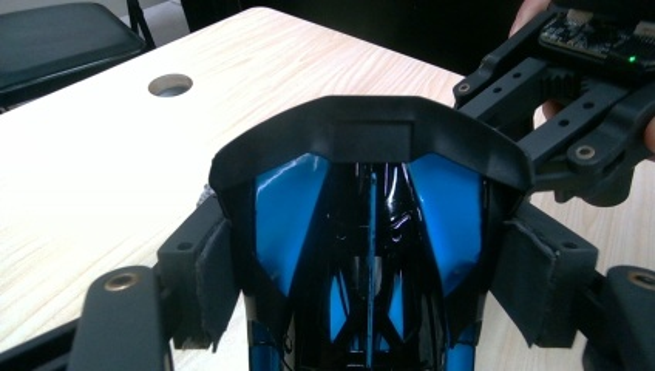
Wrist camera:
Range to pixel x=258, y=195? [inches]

roughly 3.1 inches

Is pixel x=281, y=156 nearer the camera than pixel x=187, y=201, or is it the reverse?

pixel x=281, y=156

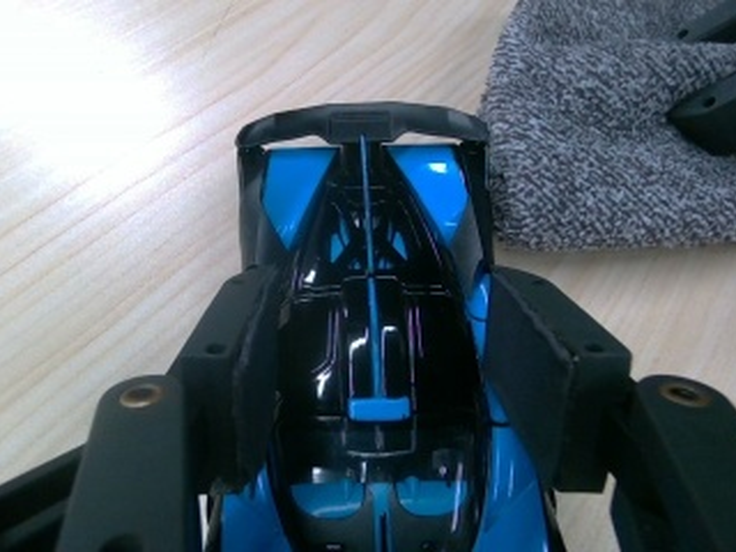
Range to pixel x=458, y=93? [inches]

roughly 7.8 inches

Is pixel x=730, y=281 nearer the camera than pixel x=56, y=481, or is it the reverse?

pixel x=56, y=481

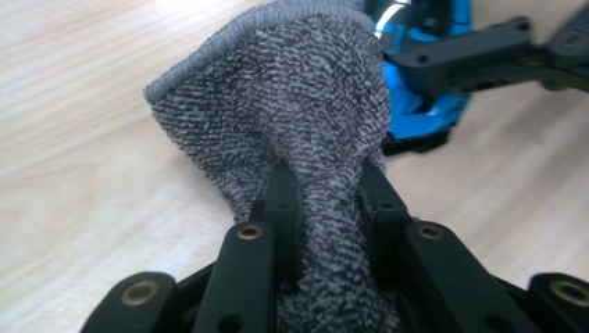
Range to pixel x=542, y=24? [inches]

roughly 6.7 inches

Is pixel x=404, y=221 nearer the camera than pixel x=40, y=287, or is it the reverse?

pixel x=404, y=221

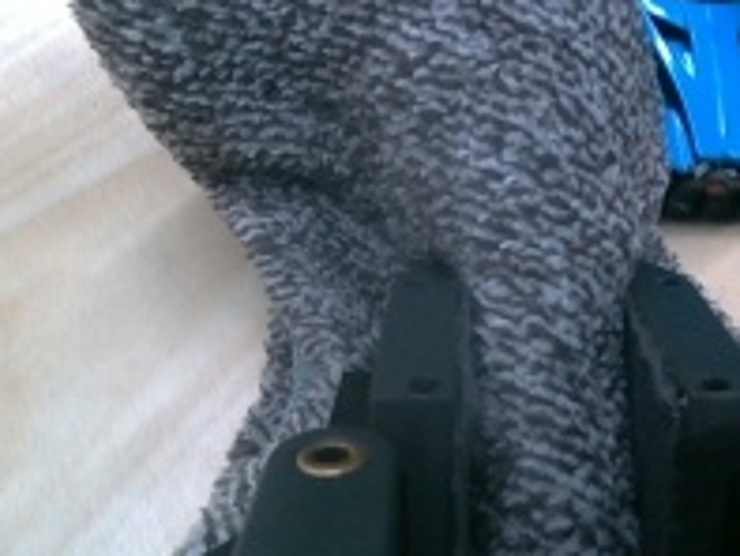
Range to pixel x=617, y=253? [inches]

roughly 3.2 inches

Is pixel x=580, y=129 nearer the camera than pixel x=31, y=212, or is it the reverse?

pixel x=580, y=129

